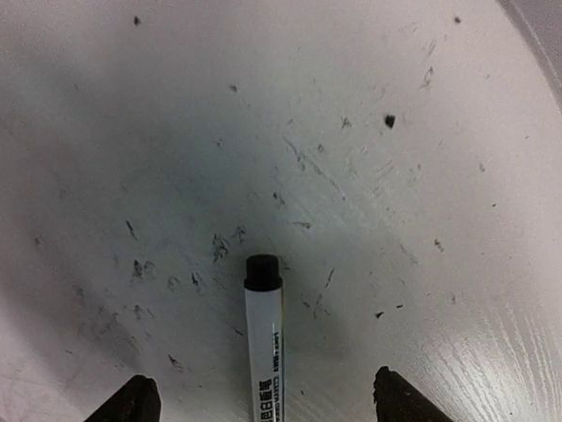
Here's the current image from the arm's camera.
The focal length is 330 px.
the marker at [263, 281] approach depth from the gripper tips (centimeters) ... 1.3
Cam-frame TCP up/down to face the marker at [263, 281] ... up
